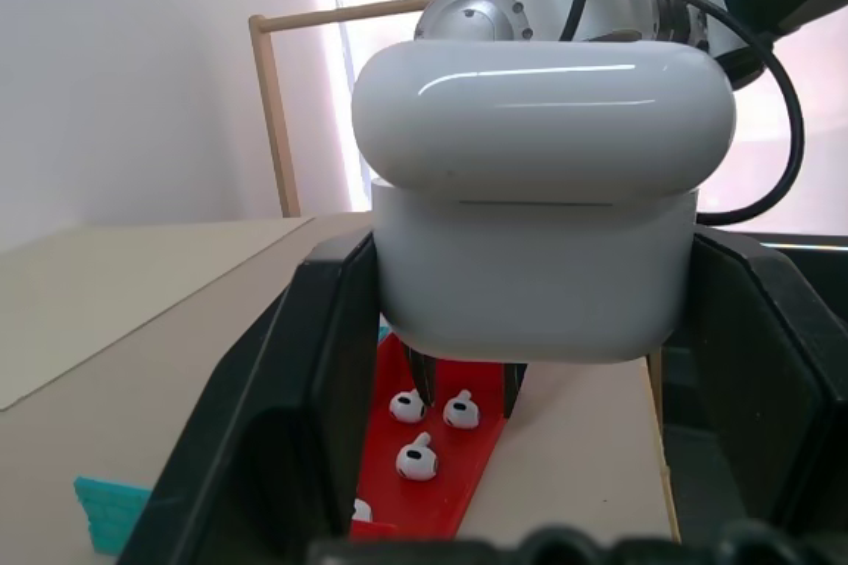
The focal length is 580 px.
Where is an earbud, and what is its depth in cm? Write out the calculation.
Location: (417, 462)
Opposite edges: (398, 456), (436, 456)
Span in the image = 436 - 398 = 38 px
True span: about 1.7 cm
Depth = focal length * true span / span in the image = 580 * 1.7 / 38 = 25.9 cm
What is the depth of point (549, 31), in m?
0.262
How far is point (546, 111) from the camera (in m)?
0.073
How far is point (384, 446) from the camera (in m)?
0.274
